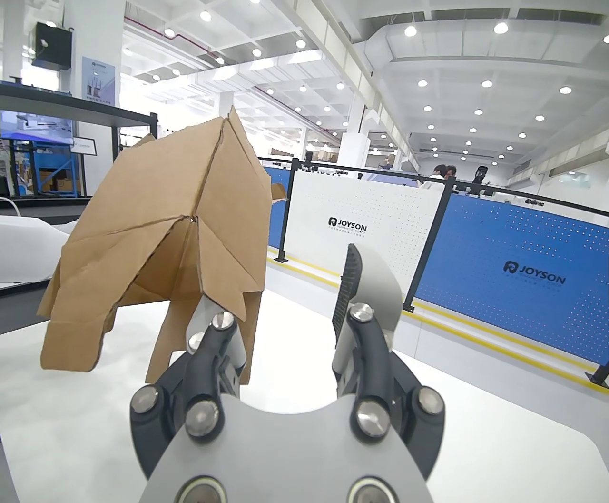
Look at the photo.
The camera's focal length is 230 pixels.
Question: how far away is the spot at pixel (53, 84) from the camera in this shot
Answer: The camera is separated from the spot at pixel (53, 84) by 88.6 in.

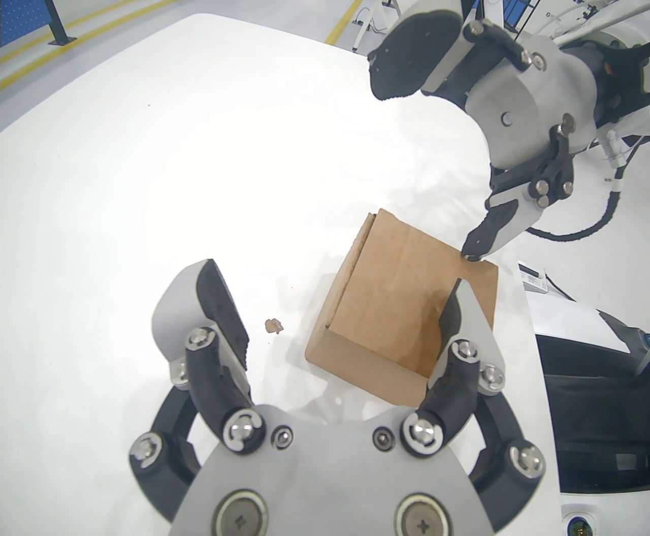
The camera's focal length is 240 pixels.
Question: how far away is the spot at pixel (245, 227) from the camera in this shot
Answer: The camera is separated from the spot at pixel (245, 227) by 8.8 in.

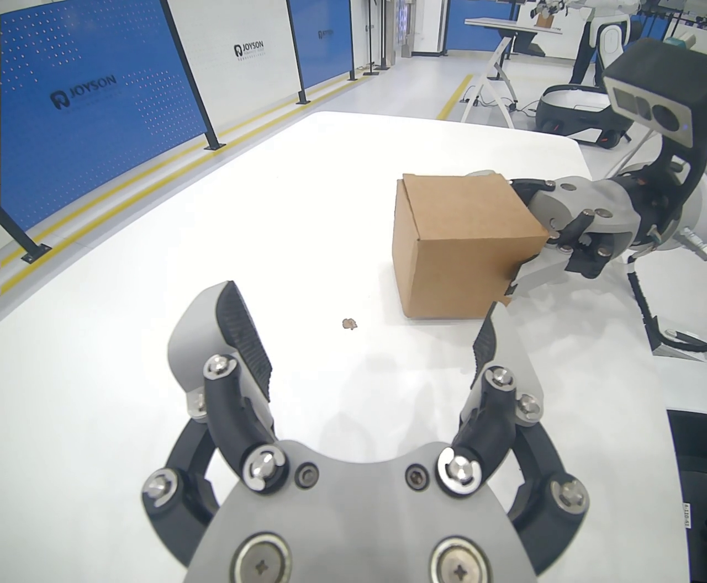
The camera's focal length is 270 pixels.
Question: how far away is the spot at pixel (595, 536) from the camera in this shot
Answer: The camera is separated from the spot at pixel (595, 536) by 5.0 in.

